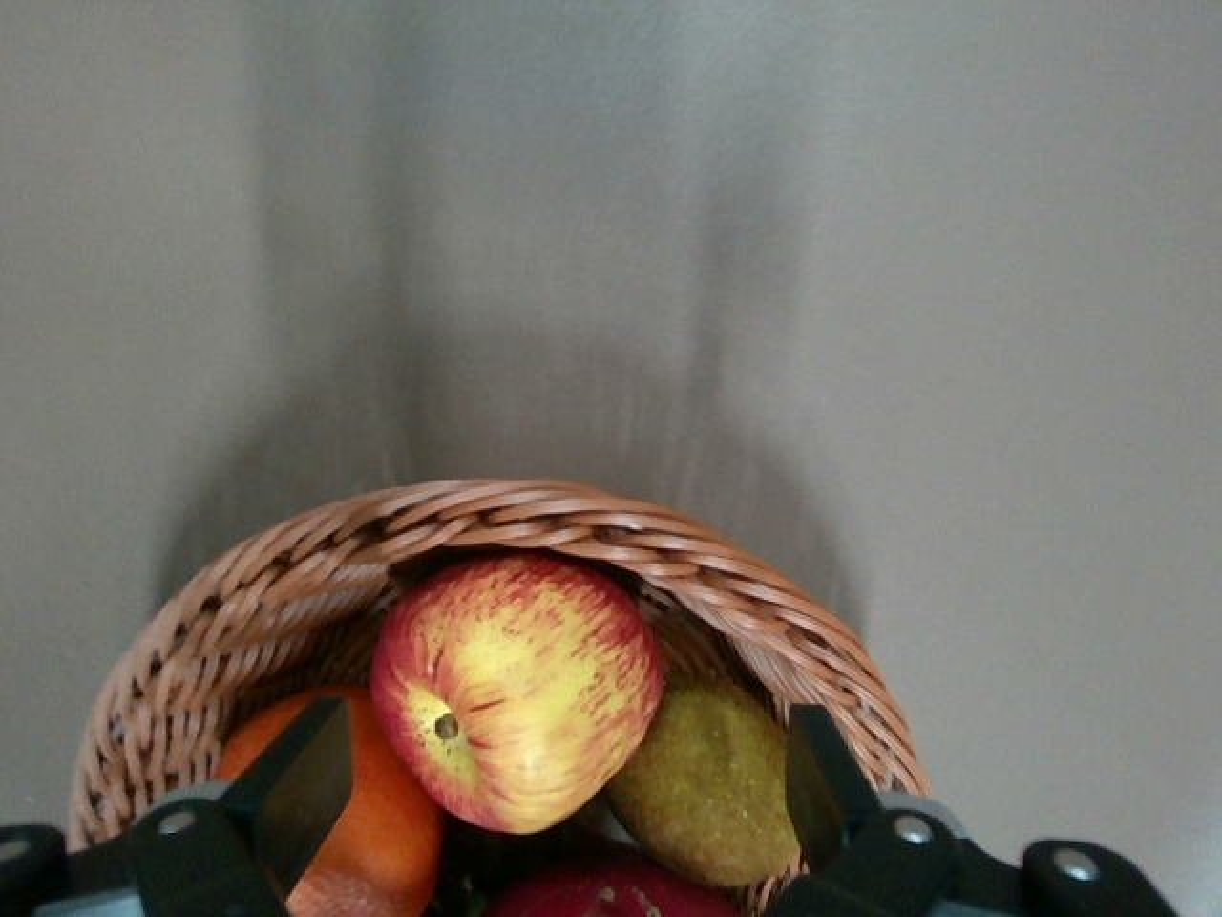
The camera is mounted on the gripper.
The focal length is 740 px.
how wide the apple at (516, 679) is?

6.9 cm

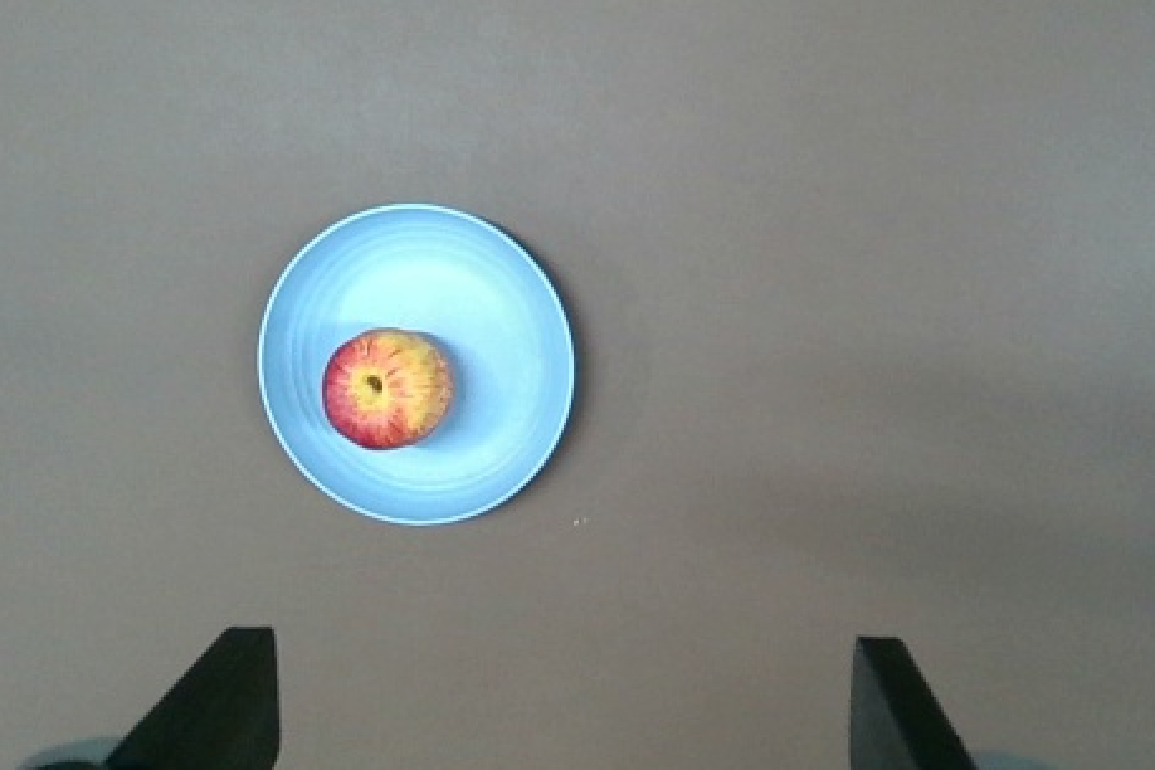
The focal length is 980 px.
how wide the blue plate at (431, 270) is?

19.6 cm

